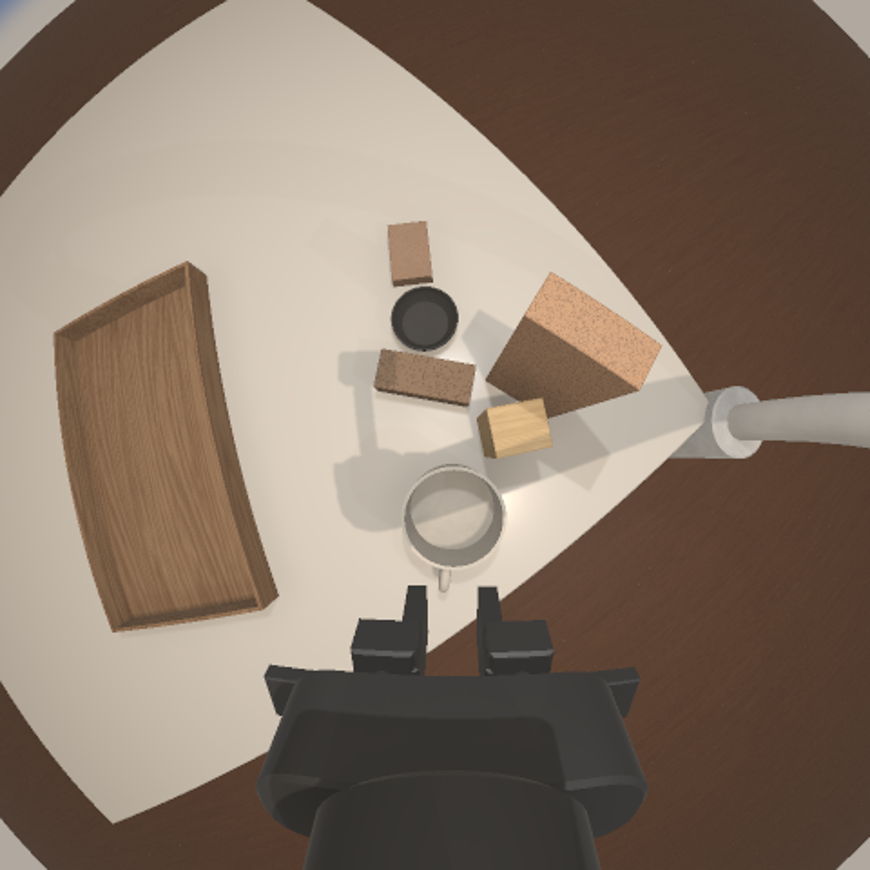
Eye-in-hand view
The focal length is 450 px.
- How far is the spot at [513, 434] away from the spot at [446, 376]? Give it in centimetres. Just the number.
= 11
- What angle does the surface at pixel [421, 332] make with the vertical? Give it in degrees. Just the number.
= 89
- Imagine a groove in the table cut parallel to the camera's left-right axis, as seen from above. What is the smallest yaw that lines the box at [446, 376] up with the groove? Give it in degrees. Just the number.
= 10
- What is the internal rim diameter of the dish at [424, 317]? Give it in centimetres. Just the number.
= 7
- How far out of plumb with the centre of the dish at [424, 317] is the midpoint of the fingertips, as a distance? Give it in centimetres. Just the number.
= 20
